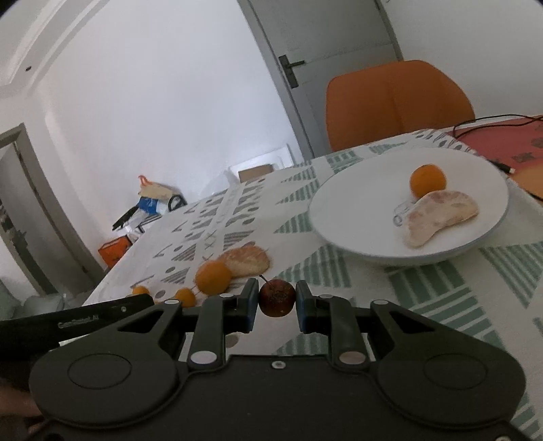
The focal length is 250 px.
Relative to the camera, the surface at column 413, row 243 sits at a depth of 19.6 centimeters.
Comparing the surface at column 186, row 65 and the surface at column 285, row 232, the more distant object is the surface at column 186, row 65.
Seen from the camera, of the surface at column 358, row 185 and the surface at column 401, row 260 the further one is the surface at column 358, row 185.
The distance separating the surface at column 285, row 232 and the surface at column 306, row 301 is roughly 20.9 centimeters.
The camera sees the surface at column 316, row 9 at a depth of 117.7 centimeters.
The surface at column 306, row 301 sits 9.9 centimeters from the camera.
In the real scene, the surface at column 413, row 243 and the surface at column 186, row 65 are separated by 185.8 centimeters, point to point.
